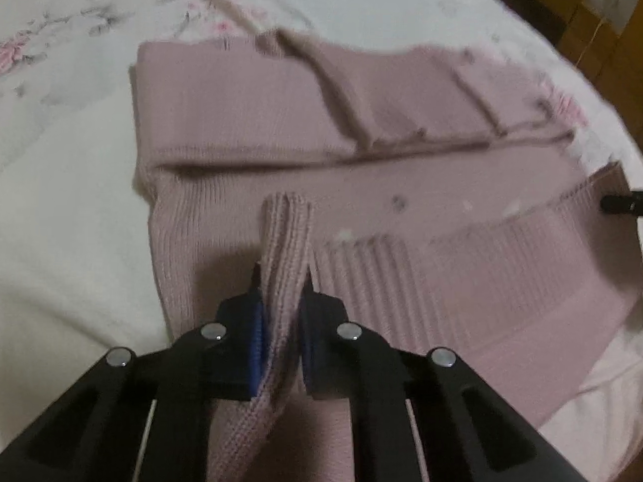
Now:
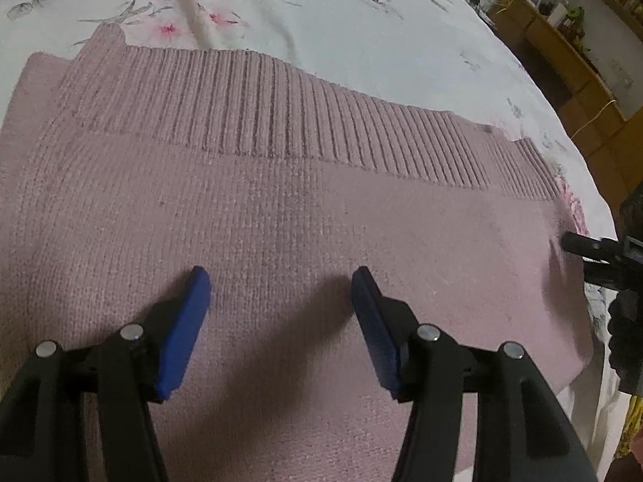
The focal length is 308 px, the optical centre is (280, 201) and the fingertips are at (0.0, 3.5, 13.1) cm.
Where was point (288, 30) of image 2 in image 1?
[304, 14]
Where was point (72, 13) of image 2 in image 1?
[146, 25]
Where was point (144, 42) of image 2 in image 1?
[208, 36]
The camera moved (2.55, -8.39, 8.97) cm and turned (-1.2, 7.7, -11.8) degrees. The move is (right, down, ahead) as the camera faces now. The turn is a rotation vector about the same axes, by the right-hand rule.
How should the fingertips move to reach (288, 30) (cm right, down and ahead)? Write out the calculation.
Same point in image 1: (304, 14)
Lens distortion: too large to triangulate
Depth by eye ≈ 25.1 cm
Right of the camera ≈ 0.8 cm
Down from the camera ≈ -15.6 cm
From the fingertips = (right, down, depth) − fingertips = (0.8, -15.6, 25.1) − (0.0, 3.5, 13.1) = (0.8, -19.1, 12.0) cm
If I closed now, would that point be between the fingertips? no
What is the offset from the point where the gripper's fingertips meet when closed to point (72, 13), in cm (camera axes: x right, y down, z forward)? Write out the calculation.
Same point in image 1: (146, 25)
Lens distortion: too large to triangulate
Depth by eye ≈ 17.6 cm
Right of the camera ≈ -17.3 cm
Down from the camera ≈ -15.7 cm
From the fingertips = (right, down, depth) − fingertips = (-17.3, -15.7, 17.6) − (0.0, 3.5, 13.1) = (-17.3, -19.2, 4.5) cm
If I closed now, would that point be between the fingertips? no
